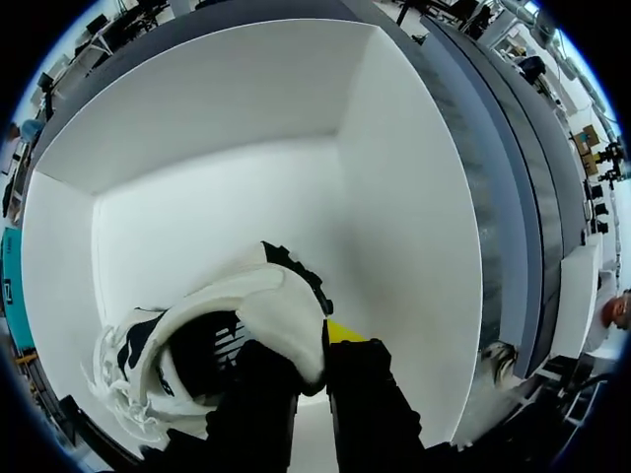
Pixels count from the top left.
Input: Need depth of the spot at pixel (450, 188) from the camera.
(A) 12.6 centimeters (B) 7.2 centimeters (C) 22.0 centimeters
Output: B
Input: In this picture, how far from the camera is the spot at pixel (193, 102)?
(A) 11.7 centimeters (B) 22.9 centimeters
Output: A
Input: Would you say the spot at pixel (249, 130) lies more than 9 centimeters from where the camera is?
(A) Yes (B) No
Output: A
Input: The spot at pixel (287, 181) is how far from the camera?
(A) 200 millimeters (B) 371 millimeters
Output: A
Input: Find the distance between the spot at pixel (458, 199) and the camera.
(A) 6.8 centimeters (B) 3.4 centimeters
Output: A
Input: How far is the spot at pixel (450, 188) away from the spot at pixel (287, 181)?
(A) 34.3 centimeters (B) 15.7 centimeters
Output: B
